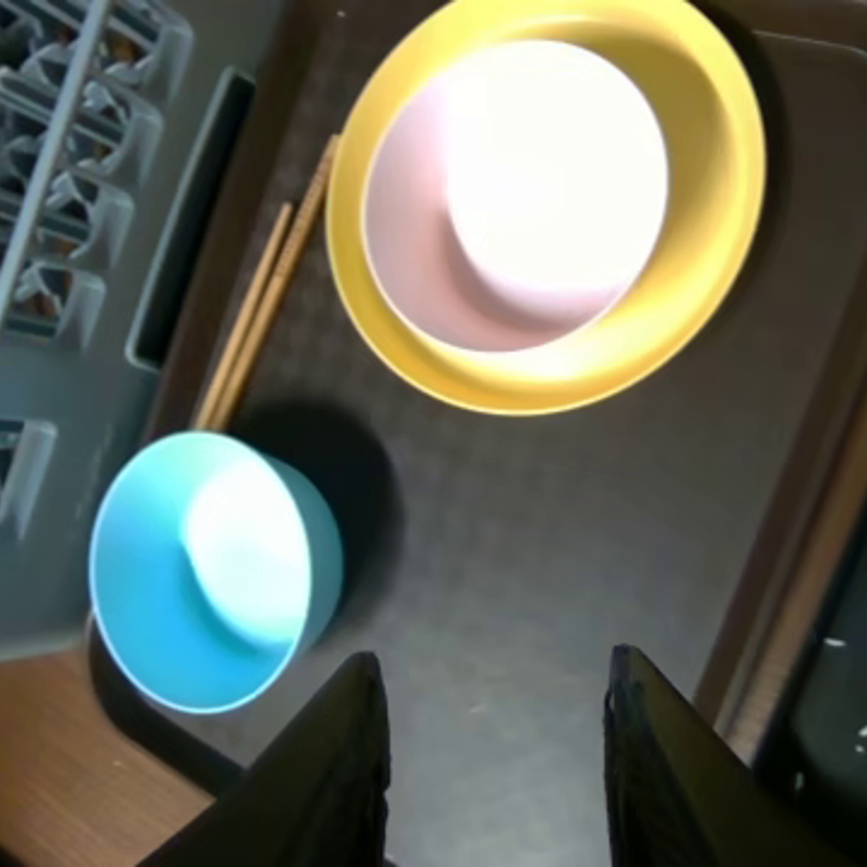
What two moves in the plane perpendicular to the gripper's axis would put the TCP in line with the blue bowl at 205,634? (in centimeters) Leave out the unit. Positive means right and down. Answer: (-13, 18)
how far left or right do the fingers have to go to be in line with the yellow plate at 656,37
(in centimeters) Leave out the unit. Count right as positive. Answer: 7
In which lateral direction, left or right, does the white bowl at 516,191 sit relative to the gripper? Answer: right
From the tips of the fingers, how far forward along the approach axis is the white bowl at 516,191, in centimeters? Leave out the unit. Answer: 27
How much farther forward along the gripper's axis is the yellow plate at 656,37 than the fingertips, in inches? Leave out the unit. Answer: 11
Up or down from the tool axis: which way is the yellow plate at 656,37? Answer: up
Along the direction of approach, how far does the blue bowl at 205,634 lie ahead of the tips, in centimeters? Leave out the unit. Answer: 23
